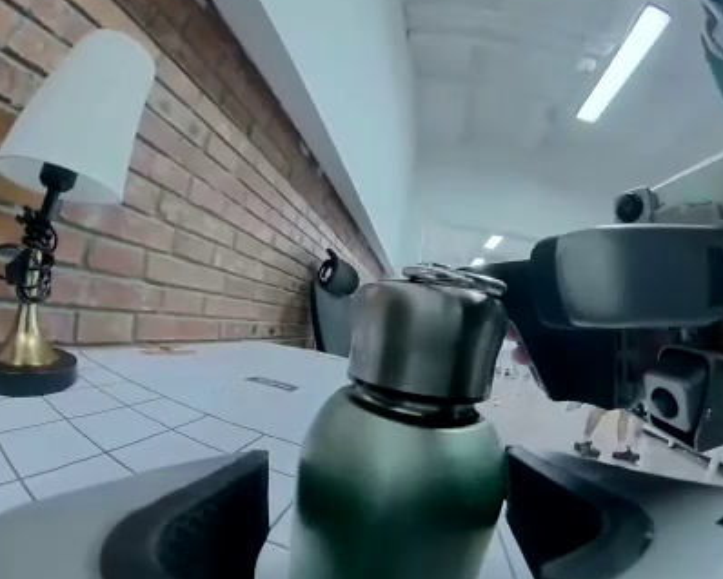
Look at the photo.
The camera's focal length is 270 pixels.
The real-world distance between the surface at x=213, y=472 and the checked cloth at x=155, y=418 is approximately 21.1 centimetres.
The distance from the camera to the checked cloth at x=155, y=418 minus the distance to the surface at x=447, y=539 comes out to 15.5 centimetres.
From the camera's viewpoint, the farther of the surface at x=213, y=472 and the surface at x=164, y=187 is the surface at x=164, y=187.
The z-distance from the camera to the surface at x=344, y=236 is 159.1 centimetres.
Of the surface at x=544, y=151 and the surface at x=231, y=438, the camera is closer to the surface at x=231, y=438.
The depth at the surface at x=231, y=97 is 58.2 centimetres.
The actual distance between the surface at x=231, y=97 and the surface at x=447, y=539 is close to 83.2 centimetres.
